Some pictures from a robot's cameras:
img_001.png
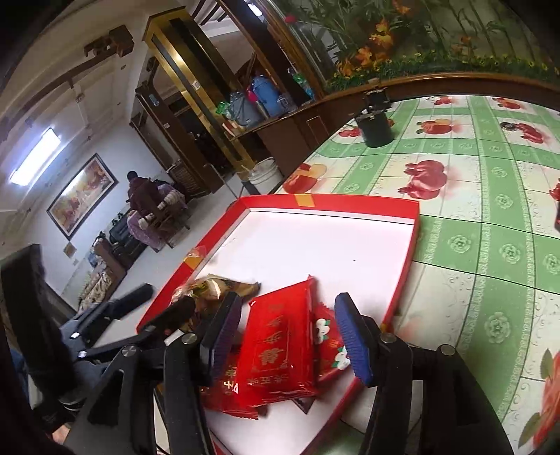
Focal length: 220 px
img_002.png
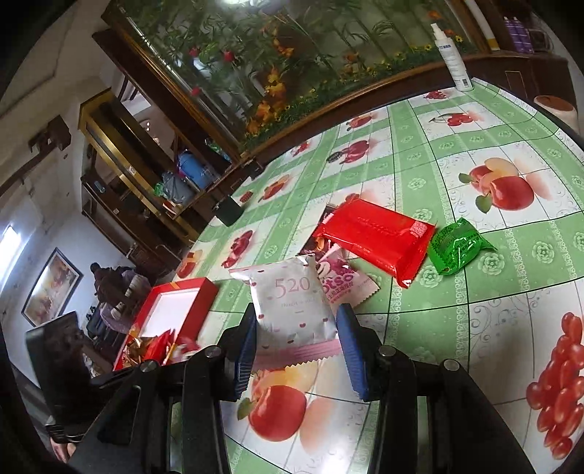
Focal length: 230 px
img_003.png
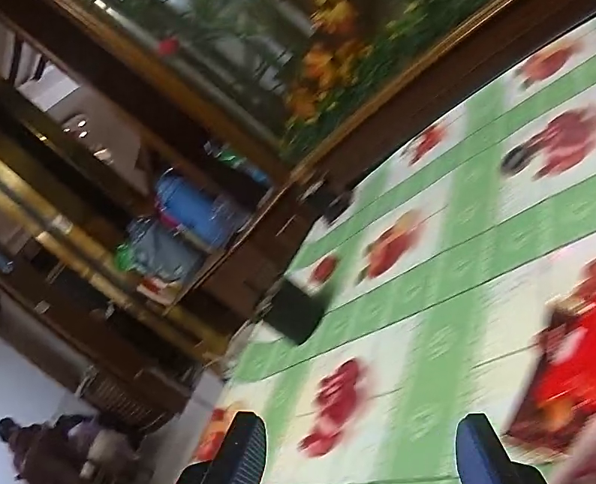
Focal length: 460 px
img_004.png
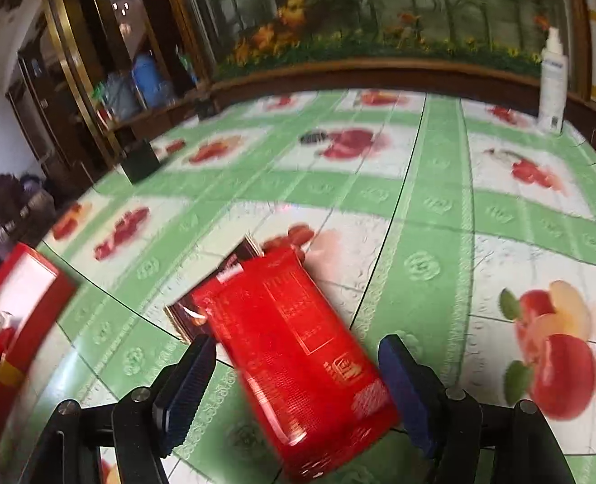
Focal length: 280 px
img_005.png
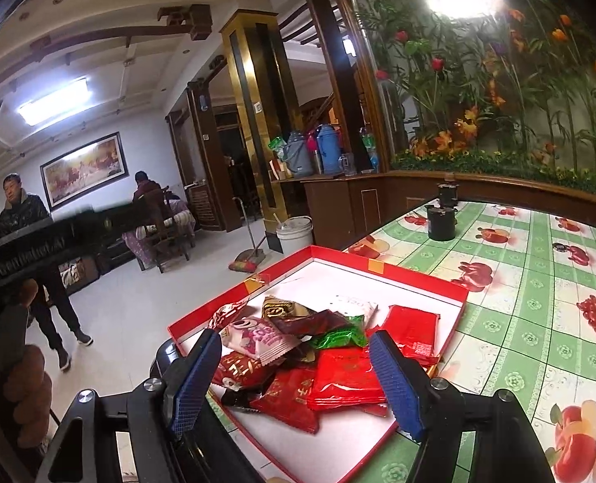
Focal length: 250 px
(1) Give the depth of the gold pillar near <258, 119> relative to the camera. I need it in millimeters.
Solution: 2071
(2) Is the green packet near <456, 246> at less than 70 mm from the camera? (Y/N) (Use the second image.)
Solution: N
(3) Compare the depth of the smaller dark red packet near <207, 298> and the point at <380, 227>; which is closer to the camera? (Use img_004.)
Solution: smaller dark red packet near <207, 298>
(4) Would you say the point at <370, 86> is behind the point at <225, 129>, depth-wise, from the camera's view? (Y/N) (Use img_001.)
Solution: N
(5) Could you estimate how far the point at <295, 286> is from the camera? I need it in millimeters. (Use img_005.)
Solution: 365
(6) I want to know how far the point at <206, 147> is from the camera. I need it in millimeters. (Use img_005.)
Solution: 3469
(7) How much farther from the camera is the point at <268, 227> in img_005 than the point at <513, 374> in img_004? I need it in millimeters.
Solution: 2502
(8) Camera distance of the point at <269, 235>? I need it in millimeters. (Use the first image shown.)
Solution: 272
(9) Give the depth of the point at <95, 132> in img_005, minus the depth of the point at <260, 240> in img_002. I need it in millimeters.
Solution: 3048
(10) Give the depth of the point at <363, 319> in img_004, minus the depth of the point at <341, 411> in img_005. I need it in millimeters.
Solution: -29
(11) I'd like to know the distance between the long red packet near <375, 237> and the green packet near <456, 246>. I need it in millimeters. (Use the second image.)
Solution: 70
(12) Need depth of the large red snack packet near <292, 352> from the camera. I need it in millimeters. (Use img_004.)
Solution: 113
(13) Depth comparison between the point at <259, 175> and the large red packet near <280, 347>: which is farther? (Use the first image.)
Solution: point at <259, 175>
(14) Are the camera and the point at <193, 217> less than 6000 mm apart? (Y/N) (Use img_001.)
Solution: Y
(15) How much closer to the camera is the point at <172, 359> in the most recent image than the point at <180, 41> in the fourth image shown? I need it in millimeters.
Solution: 936
